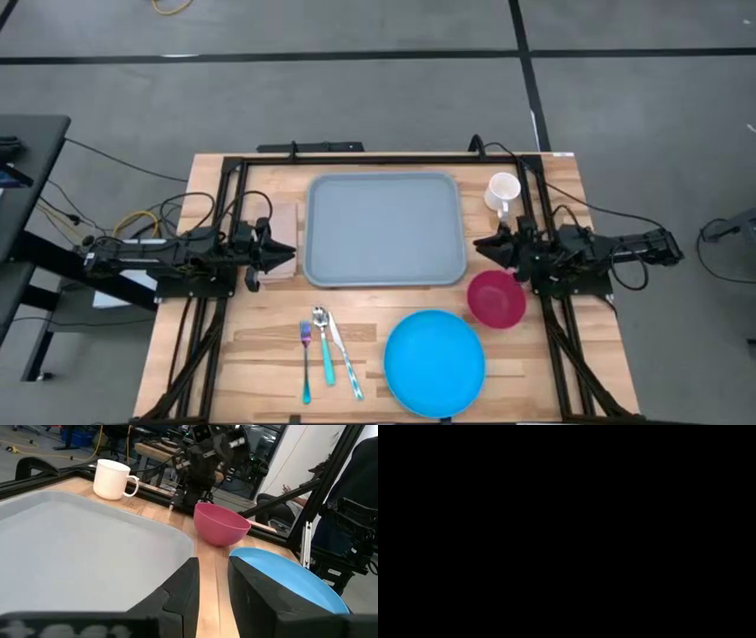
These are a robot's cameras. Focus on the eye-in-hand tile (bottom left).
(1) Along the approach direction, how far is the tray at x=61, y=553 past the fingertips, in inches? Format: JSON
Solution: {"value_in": 10.4}
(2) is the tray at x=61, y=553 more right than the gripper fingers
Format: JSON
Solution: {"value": false}
